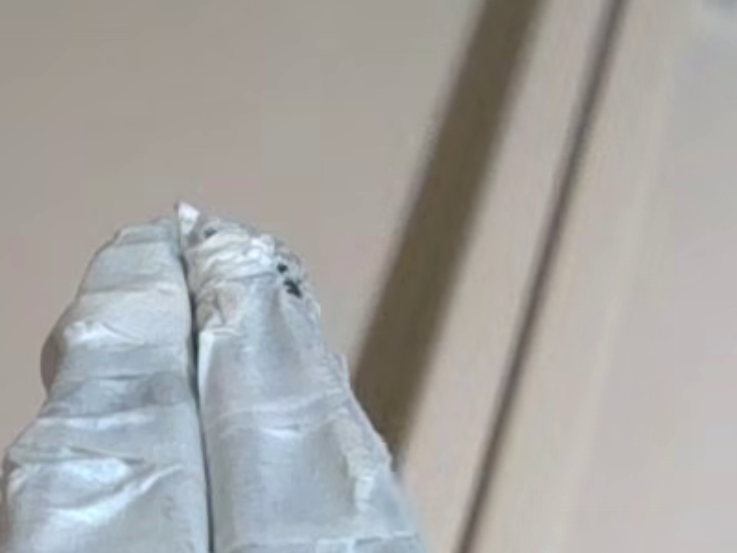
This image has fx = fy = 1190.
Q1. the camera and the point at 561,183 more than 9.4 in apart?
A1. Yes.

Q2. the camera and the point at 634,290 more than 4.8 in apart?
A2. Yes.

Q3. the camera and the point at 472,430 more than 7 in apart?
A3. Yes.

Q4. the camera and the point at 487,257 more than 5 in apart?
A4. Yes.

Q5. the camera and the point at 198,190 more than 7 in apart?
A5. Yes.

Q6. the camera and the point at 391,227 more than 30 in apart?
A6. No.

